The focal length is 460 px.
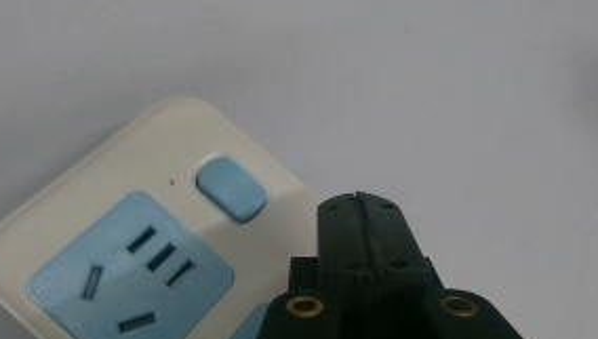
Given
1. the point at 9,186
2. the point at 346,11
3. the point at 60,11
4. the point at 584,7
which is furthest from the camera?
the point at 584,7

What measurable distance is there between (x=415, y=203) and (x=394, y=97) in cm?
4.6

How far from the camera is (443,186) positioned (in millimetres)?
174

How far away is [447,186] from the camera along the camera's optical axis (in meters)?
0.175

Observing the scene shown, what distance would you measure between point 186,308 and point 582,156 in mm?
182

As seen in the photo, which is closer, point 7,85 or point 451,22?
point 7,85

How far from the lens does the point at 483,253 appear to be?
0.165 meters

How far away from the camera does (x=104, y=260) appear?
10.6 cm

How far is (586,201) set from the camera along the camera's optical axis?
0.618ft

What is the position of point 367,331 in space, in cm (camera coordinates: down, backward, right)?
(2.8, -7.8, 1.2)

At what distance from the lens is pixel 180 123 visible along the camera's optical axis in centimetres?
12.6

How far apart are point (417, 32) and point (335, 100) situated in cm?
5.8

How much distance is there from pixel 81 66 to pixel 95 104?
16 millimetres

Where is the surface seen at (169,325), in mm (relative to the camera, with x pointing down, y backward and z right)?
(36, -103, -30)

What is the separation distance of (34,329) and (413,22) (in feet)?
0.606

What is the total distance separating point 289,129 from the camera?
0.169 metres

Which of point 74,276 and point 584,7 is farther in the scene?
point 584,7

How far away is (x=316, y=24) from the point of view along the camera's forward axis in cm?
19.3

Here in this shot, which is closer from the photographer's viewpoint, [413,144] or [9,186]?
[9,186]

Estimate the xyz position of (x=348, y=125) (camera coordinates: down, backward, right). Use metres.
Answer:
(-0.017, -0.176, 0.019)

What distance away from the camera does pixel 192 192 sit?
11.8 cm

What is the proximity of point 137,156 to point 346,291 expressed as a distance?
2.70 inches

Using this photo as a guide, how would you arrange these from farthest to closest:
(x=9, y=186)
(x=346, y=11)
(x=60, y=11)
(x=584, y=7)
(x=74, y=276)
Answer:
(x=584, y=7)
(x=346, y=11)
(x=60, y=11)
(x=9, y=186)
(x=74, y=276)
